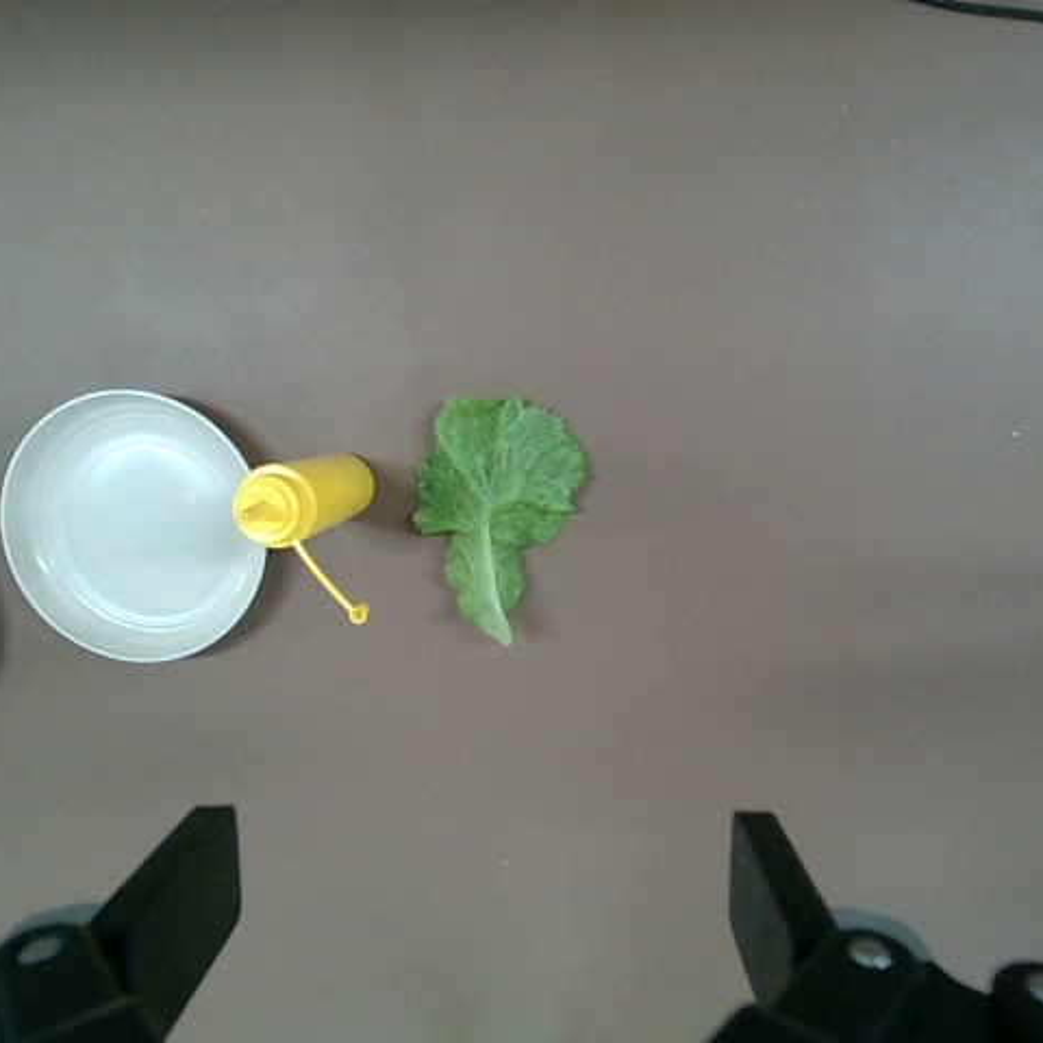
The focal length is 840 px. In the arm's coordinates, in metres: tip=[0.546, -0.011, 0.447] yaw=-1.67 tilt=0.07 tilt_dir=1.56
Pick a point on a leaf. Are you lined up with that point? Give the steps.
Leaf: pixel (503, 476)
Going straight down, the gripper lands at: (570, 532)
Gap right in the image ≈ -0.045 m
Gap up in the image ≈ 0.042 m
Image right, in the arm's axes = (cos(yaw), sin(yaw)) = (cos(-1.67), sin(-1.67)) = (-0.099, -0.995)
Image up, in the arm's axes = (-sin(yaw), cos(yaw)) = (0.995, -0.099)
Move = gap right · image right + gap up · image up = -0.045 · (-0.099, -0.995) + 0.042 · (0.995, -0.099) = (0.046, 0.041) m
New position = tip + move = (0.546, -0.011) + (0.046, 0.041) = (0.592, 0.030) m
Length of the move = √(0.046² + 0.041²) = 0.062 m
Lined up (within 0.02 m)? 0.062 ≥ 0.02, so no
